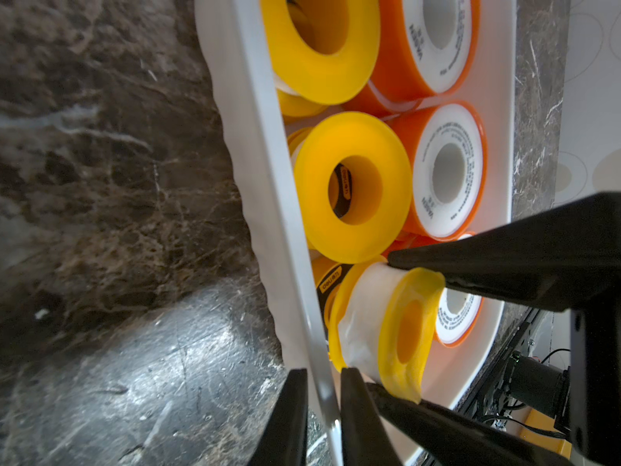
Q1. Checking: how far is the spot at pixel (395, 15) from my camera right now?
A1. Roughly 105 millimeters

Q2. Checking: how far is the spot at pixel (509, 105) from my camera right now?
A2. Roughly 146 millimeters

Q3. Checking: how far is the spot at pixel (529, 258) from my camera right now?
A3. Roughly 80 millimeters

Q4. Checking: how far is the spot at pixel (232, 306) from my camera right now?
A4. Roughly 135 millimeters

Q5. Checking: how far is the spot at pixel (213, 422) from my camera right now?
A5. Roughly 137 millimeters

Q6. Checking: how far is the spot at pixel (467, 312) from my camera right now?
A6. Roughly 175 millimeters

